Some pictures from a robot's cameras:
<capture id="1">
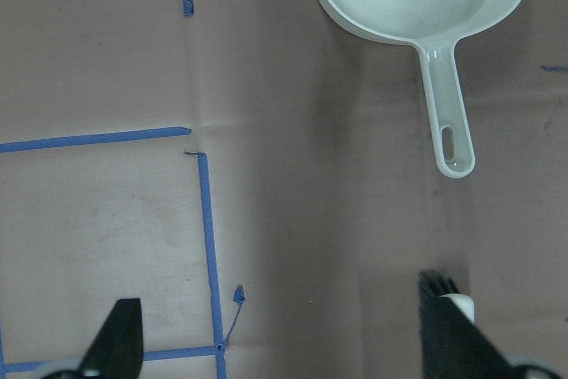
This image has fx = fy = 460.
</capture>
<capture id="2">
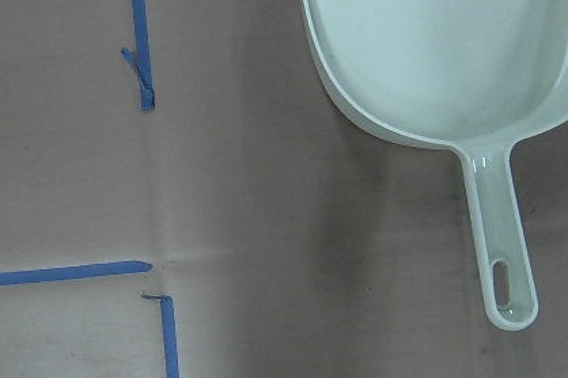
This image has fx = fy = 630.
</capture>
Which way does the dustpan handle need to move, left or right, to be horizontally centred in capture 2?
Left.
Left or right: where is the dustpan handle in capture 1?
Right.
